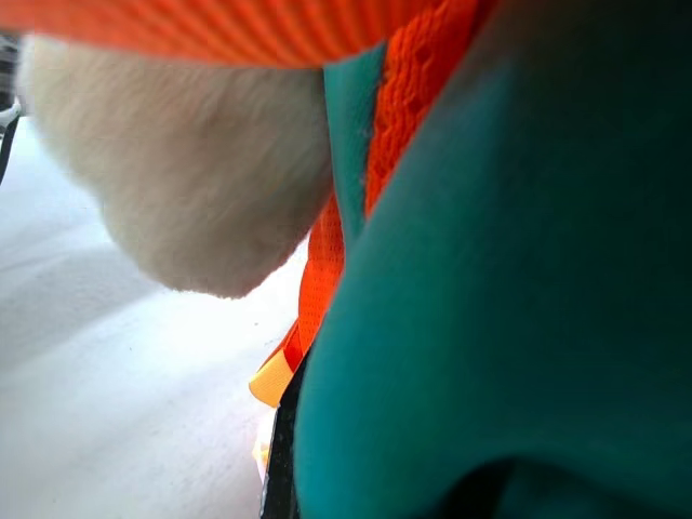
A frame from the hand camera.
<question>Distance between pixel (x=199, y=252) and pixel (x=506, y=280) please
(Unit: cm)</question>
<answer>6 cm</answer>
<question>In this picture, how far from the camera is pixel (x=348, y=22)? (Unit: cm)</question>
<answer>6 cm</answer>
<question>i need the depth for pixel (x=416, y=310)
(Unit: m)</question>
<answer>0.06 m</answer>
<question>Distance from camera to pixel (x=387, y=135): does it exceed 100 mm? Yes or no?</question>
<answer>No</answer>
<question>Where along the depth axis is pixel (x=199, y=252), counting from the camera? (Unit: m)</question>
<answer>0.08 m</answer>
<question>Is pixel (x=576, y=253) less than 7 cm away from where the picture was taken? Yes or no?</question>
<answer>Yes</answer>
